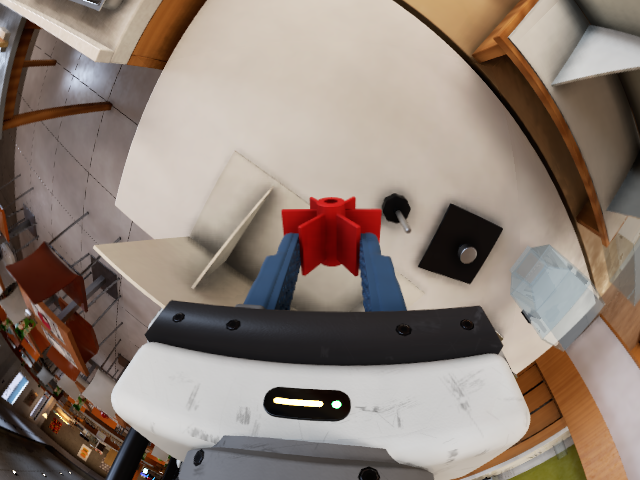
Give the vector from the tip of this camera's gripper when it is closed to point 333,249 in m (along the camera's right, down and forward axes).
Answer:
(0.003, 0.002, 0.013)

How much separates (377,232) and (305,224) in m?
0.056

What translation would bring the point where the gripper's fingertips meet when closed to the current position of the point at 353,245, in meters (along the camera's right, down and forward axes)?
(0.014, -0.001, -0.010)

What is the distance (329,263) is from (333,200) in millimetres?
45

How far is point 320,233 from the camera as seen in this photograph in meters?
0.167

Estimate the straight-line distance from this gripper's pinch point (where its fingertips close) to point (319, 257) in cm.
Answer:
1.4

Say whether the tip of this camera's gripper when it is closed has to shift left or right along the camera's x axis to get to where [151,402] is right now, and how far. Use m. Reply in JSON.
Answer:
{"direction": "left", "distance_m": 0.047}

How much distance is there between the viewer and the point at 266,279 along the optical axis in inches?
4.50

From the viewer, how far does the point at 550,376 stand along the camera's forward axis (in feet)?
4.184

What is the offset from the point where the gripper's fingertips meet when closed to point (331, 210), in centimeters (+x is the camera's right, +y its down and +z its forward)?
(0.1, -2.3, 0.0)

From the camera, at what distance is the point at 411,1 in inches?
9.34

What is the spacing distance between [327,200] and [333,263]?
4.5 cm

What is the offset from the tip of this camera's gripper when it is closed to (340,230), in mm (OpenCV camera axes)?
(7, -11, 2)

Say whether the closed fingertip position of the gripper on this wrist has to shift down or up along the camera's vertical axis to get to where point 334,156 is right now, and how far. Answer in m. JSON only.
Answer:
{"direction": "up", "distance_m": 0.127}

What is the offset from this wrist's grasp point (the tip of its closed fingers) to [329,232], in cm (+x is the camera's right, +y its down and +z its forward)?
(0.0, -0.9, 0.8)

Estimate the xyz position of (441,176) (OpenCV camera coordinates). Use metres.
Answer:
(0.188, -0.098, 0.355)

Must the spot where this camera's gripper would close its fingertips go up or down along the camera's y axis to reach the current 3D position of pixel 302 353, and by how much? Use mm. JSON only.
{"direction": "down", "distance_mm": 25}

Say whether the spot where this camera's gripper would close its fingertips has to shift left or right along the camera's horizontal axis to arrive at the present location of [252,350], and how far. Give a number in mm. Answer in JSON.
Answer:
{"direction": "left", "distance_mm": 25}

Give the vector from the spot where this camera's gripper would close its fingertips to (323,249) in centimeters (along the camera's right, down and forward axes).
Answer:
(-0.4, 0.2, 1.1)

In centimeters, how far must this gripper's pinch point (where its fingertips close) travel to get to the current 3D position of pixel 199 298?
14.7
